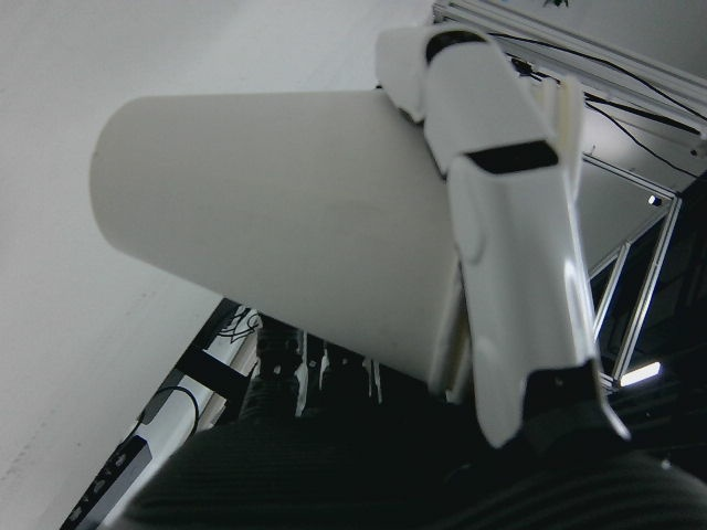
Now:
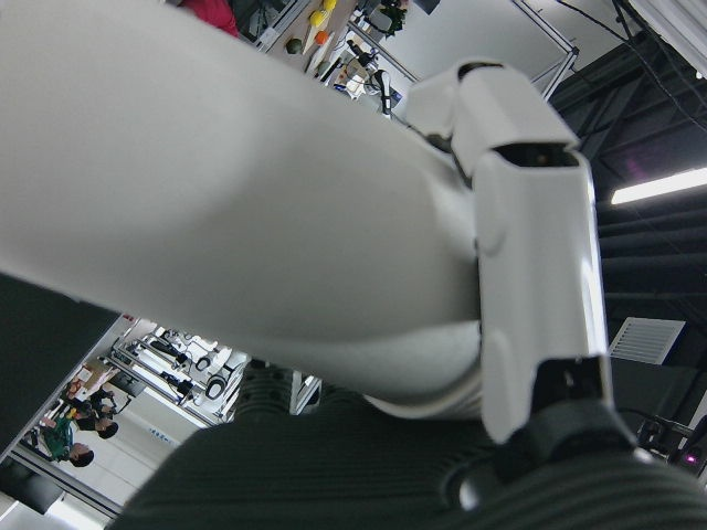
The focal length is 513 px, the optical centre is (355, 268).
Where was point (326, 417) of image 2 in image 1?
on the gripper
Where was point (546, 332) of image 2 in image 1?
moved
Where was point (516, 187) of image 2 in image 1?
moved
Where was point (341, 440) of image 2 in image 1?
on the gripper
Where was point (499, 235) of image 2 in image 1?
moved
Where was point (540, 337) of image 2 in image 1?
moved
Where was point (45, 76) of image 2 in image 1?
out of view
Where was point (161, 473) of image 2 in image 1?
on the gripper
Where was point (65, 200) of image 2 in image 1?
out of view
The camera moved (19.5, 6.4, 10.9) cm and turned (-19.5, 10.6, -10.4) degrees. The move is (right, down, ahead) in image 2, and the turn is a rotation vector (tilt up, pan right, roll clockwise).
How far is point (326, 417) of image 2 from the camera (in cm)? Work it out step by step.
Match in image 1: it moves with the camera, so can't triangulate
Estimated depth ≈ 12.8 cm
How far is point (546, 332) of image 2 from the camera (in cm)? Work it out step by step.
Match in image 1: it moved, so can't triangulate
Estimated depth ≈ 8.9 cm
